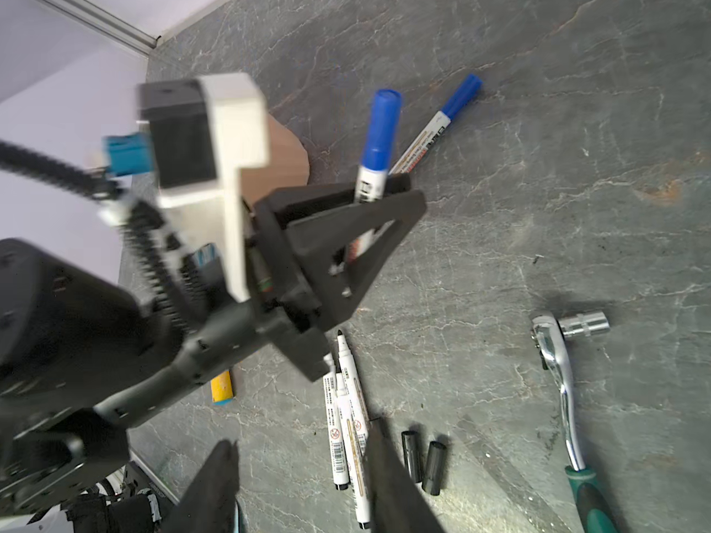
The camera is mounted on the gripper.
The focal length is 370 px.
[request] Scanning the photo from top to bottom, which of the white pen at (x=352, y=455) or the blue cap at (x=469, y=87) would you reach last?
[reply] the white pen
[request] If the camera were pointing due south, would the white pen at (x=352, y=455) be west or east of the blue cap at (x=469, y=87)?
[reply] east
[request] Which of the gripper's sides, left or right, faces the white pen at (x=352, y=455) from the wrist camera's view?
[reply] right
